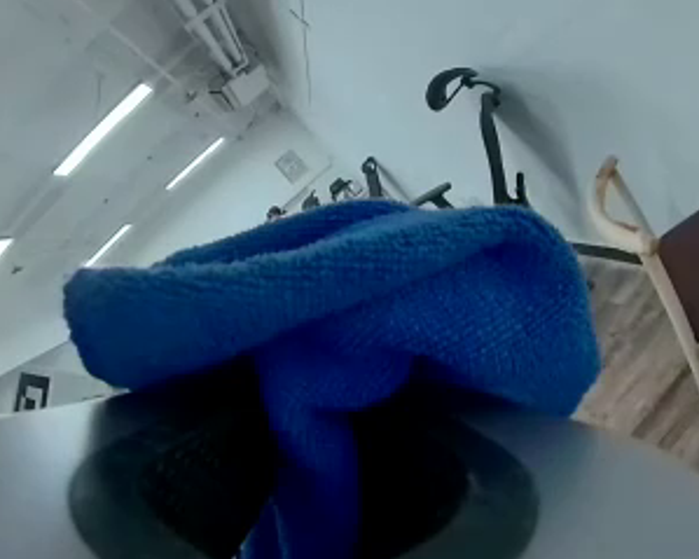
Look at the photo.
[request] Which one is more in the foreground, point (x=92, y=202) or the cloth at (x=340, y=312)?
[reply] cloth at (x=340, y=312)
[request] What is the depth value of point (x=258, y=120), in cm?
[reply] 503.1
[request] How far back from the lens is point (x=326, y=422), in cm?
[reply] 9.2
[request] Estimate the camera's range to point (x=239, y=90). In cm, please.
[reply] 361.7
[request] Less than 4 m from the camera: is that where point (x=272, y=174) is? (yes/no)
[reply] no
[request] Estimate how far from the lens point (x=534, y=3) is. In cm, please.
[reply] 73.8
